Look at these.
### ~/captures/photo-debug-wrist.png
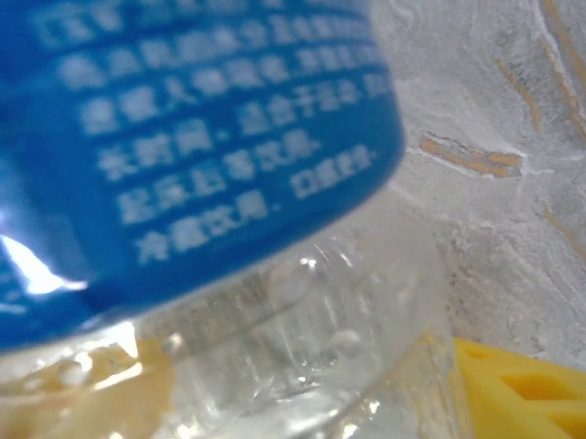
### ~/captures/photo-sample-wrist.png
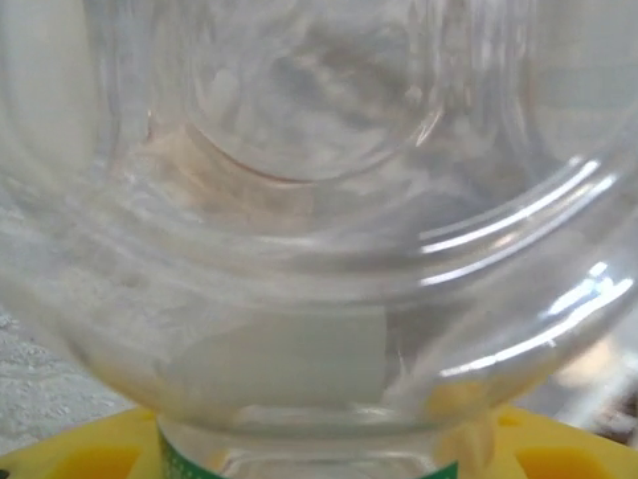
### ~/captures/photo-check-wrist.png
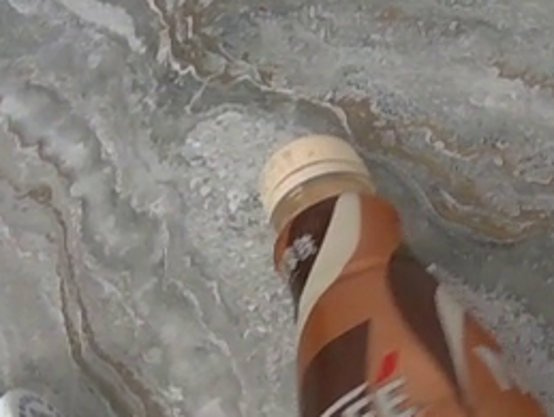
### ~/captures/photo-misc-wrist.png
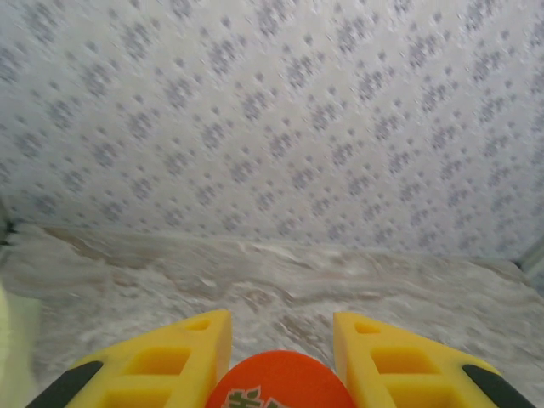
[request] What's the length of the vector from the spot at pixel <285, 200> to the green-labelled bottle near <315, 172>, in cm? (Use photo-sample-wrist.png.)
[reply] about 1.9 cm
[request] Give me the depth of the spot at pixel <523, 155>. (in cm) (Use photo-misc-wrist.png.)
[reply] about 64.9 cm
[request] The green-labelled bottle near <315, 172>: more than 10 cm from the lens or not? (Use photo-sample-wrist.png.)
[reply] yes
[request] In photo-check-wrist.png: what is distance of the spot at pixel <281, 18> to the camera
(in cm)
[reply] about 30.9 cm
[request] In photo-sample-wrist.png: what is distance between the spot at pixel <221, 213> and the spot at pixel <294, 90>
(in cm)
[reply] about 6.6 cm
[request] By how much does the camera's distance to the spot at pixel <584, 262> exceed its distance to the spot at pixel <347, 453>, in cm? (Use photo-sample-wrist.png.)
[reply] about 20.6 cm
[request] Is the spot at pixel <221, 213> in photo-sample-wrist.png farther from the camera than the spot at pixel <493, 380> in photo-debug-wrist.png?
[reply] yes
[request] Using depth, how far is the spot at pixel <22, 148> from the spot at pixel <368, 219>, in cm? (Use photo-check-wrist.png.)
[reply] about 17.0 cm
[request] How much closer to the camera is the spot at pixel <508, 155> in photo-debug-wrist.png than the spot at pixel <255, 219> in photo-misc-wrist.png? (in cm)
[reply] 61.2 cm
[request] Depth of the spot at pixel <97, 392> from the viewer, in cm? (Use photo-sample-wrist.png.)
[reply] about 22.0 cm
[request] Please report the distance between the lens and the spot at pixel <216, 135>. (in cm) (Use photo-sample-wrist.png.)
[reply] about 23.1 cm
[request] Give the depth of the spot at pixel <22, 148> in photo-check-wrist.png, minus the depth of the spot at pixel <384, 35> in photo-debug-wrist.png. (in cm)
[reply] 25.5 cm
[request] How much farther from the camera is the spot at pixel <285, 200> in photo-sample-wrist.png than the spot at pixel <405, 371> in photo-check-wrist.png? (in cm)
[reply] 6.2 cm
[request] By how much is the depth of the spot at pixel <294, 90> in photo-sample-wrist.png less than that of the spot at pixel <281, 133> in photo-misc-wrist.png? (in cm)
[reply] 32.8 cm
